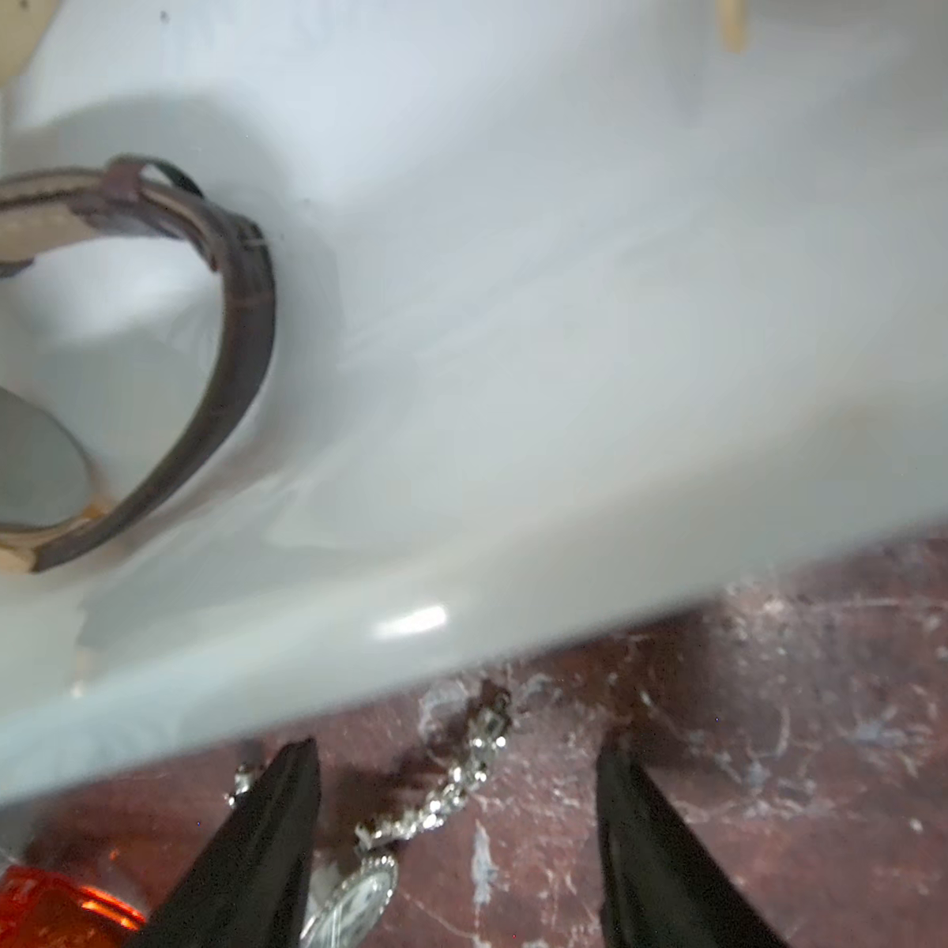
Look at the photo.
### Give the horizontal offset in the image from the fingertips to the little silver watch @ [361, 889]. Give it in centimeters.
2.1 centimetres to the left, roughly.

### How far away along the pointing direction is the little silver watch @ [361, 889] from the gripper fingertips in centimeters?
About 0.8 centimetres, forward only.

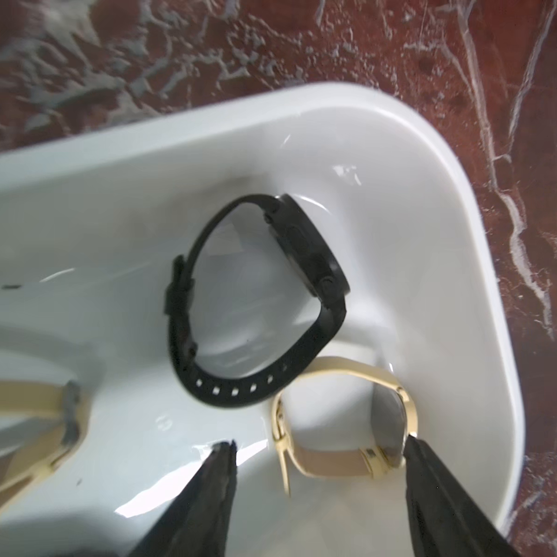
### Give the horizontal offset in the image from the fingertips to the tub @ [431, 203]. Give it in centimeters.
3.9 centimetres to the right, roughly.

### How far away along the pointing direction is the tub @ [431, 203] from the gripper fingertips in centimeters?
About 4.6 centimetres, forward only.

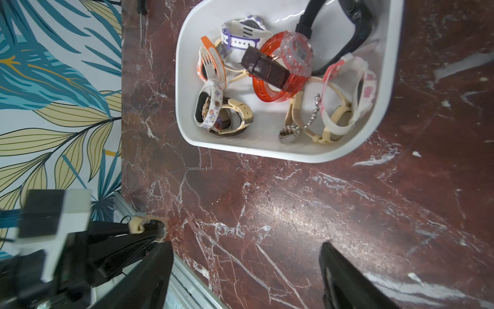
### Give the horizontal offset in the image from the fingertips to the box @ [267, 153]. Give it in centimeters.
2.2 centimetres to the right, roughly.

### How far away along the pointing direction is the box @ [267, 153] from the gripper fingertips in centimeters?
About 8.2 centimetres, forward only.

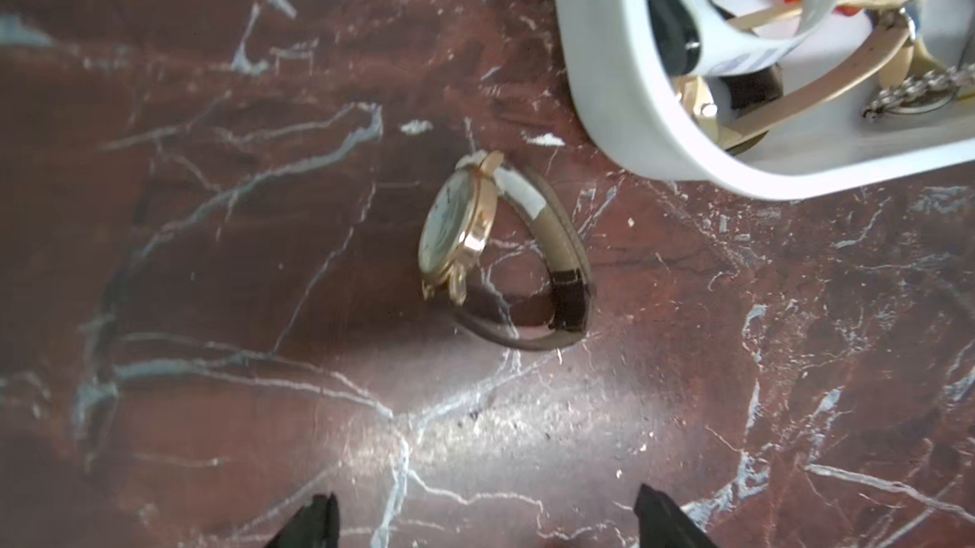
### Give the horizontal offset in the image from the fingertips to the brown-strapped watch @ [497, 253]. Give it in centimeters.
0.5 centimetres to the right, roughly.

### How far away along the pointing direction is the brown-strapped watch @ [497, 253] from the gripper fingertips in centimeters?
About 8.5 centimetres, forward only.

